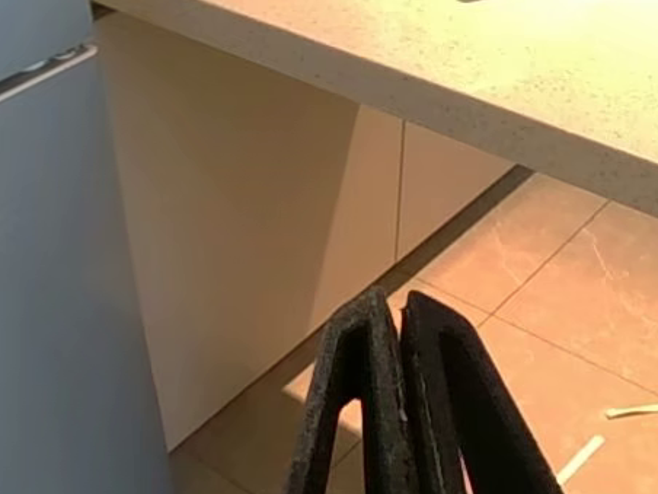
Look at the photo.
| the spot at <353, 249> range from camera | 1.5 metres |
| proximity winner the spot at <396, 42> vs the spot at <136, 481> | the spot at <396, 42> |
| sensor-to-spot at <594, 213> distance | 2.0 metres |
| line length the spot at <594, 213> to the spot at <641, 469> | 0.7 metres |
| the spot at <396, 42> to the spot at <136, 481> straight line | 0.7 metres |
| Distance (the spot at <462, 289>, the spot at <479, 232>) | 0.2 metres |
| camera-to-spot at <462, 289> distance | 1.8 metres |
